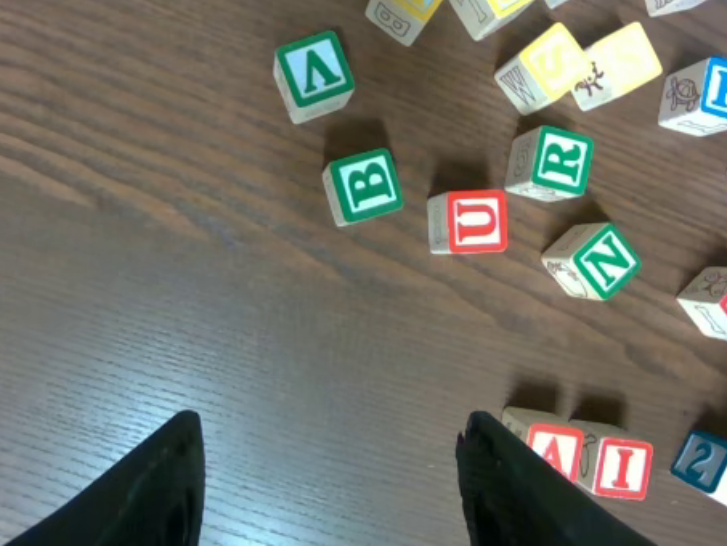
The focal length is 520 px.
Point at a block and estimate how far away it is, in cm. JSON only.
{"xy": [706, 105], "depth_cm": 26.9}
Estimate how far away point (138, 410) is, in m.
0.264
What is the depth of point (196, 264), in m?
0.267
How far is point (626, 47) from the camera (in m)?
0.262
